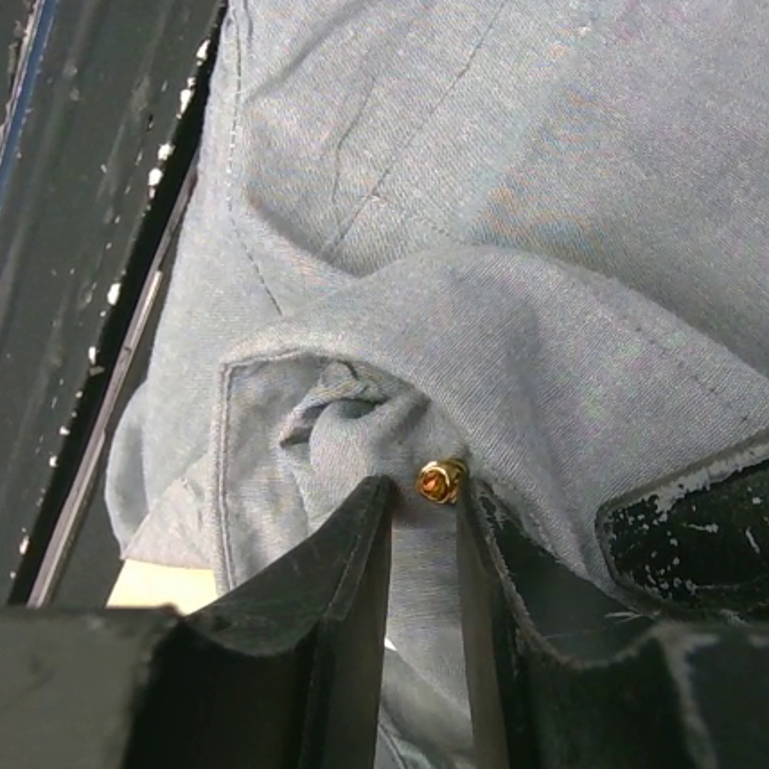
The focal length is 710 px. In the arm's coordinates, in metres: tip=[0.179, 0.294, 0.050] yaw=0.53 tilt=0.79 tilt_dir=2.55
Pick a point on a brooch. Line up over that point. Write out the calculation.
Brooch: at (441, 482)
Where the gripper would land: (420, 493)
Error right in the picture ≈ 0.006 m
Error up in the picture ≈ 0.004 m
Picture right, in the arm's axes = (cos(yaw), sin(yaw)) = (cos(0.53), sin(0.53)) = (0.863, 0.506)
Picture up, in the arm's axes = (-sin(yaw), cos(yaw)) = (-0.506, 0.863)
Move = error right × picture right + error up × picture up = 0.006 × (0.863, 0.506) + 0.004 × (-0.506, 0.863) = (0.003, 0.006) m
Goal = tip + move = (0.179, 0.294) + (0.003, 0.006) = (0.182, 0.300) m
Length of the move = √(0.003² + 0.006²) = 0.007 m
Lined up to begin with (within 0.02 m)? 0.007 < 0.02, so yes
